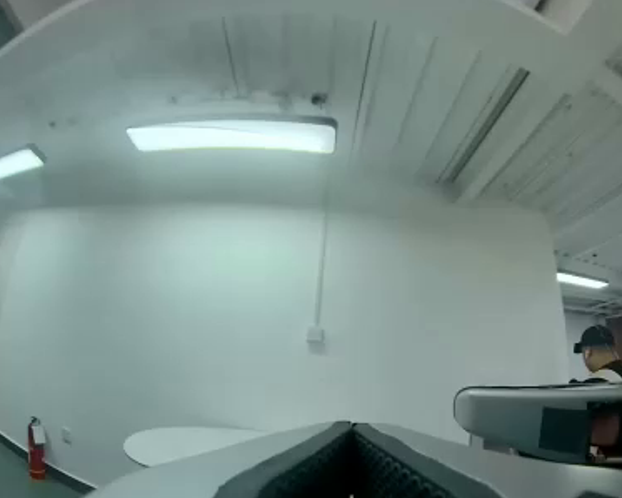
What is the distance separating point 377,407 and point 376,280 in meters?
0.785

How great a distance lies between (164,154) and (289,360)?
1.966 metres

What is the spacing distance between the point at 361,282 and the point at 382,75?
122.1 centimetres

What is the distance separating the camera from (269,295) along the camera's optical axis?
1521mm

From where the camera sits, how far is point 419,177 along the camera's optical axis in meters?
1.938

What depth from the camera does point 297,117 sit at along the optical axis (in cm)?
126.6

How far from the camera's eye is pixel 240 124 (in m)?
1.289

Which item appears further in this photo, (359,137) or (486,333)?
(359,137)

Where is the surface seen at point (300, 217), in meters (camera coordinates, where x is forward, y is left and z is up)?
(1.758, 0.069, 0.218)

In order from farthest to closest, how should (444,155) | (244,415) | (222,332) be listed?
(444,155)
(222,332)
(244,415)

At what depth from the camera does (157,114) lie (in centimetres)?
160.8

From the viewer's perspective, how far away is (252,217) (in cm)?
176.2

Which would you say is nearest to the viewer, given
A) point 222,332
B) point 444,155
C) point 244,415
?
point 244,415

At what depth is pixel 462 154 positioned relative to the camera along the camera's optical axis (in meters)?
1.638

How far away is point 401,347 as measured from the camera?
53.80 inches

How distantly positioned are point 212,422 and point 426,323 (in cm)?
143.4

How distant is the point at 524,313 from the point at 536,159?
1.192 m

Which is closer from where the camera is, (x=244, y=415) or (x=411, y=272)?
(x=244, y=415)

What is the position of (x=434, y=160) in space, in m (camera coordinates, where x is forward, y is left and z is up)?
(1.757, -0.899, 0.697)

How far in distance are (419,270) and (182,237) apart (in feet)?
5.352

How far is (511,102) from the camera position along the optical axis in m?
1.145

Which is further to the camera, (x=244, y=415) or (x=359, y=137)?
(x=359, y=137)

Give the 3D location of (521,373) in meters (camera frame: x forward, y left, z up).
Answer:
(1.244, -1.467, -0.826)
